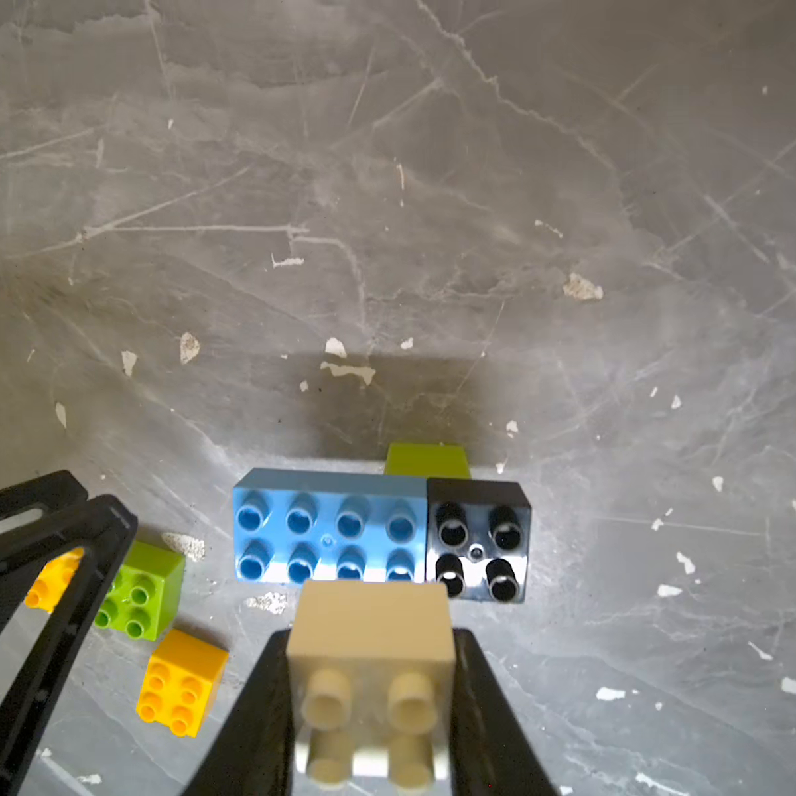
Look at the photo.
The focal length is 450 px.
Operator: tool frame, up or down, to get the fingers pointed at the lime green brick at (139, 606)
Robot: down
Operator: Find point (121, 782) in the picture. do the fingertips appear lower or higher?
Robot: Higher.
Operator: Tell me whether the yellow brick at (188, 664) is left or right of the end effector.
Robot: left
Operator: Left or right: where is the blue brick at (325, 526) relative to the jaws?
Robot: left
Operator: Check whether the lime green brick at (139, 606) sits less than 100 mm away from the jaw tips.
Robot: Nope.
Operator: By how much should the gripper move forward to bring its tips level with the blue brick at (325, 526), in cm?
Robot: 4.8
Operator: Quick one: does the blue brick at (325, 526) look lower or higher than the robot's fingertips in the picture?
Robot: Higher.
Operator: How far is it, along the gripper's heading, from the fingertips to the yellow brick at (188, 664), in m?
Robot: 0.074
